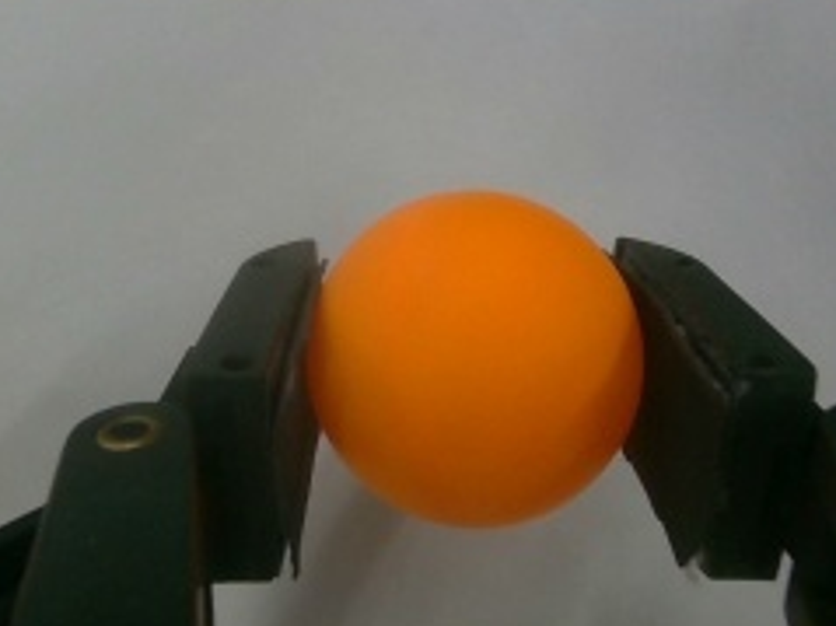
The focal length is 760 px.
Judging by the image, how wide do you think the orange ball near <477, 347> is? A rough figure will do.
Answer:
The orange ball near <477, 347>: about 3 centimeters.
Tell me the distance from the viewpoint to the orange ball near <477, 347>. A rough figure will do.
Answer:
7 centimeters.
